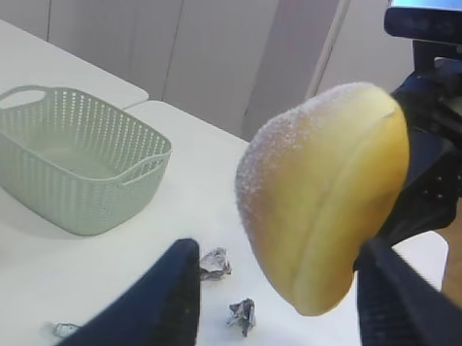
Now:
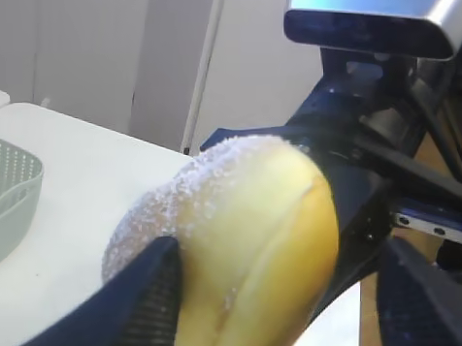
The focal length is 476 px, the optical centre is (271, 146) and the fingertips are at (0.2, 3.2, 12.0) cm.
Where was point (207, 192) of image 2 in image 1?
[319, 111]
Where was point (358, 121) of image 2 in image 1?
[438, 101]
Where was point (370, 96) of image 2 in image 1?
[452, 85]
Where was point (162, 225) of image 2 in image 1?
[287, 133]
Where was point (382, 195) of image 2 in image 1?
[453, 159]
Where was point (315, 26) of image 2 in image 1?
[410, 21]
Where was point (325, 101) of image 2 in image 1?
[412, 83]
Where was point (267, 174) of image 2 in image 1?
[361, 100]
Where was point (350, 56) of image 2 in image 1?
[437, 50]
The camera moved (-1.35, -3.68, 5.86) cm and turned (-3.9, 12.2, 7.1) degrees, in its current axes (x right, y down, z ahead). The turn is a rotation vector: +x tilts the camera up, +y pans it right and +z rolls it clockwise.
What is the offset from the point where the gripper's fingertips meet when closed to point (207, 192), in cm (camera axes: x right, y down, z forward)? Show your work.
In image 1: (319, 111)
Lens distortion: small
Without the rotation = (319, 111) rotated by (3.9, -12.2, -7.1) degrees = (211, 79)
Parallax in y = 79 - 192 = -113 px
Pixels from centre = 79 - 146 = -67 px
Depth = (focal length · move down - pixels from centre · move ahead) / parallax = (476 · (-3.68) - (-67) · 5.86) / (-113) = (-1751.68 - (-392.62)) / (-113) = -1359.06 / (-113) = 12.0 cm
Right of the camera = (x - centre x) · depth / focal length = (207 - 271) · 12.0 / 476 = -1.6 cm
Down from the camera = (y - centre y) · depth / focal length = (192 - 146) · 12.0 / 476 = 1.2 cm
From the fingertips = (right, down, depth) - fingertips = (-1.6, 1.2, 12.0) - (0.2, 3.2, 12.0) = (-1.8, -2.0, 0.0) cm
Would the fingertips close on that exact spot? no
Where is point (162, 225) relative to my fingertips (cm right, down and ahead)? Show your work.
In image 1: (287, 133)
Lens distortion: small
Without the rotation = (287, 133) rotated by (3.9, -12.2, -7.1) degrees = (181, 104)
Parallax in y = 104 - 225 = -121 px
Pixels from centre = 104 - 146 = -42 px
Depth = (focal length · move down - pixels from centre · move ahead) / parallax = (476 · (-3.68) - (-42) · 5.86) / (-121) = (-1751.68 - (-246.12)) / (-121) = -1505.56 / (-121) = 12.4 cm
Right of the camera = (x - centre x) · depth / focal length = (162 - 271) · 12.4 / 476 = -2.8 cm
Down from the camera = (y - centre y) · depth / focal length = (225 - 146) · 12.4 / 476 = 2.1 cm
From the fingertips = (right, down, depth) - fingertips = (-2.8, 2.1, 12.4) - (0.2, 3.2, 12.0) = (-3.0, -1.1, 0.4) cm
Would the fingertips close on that exact spot? maybe
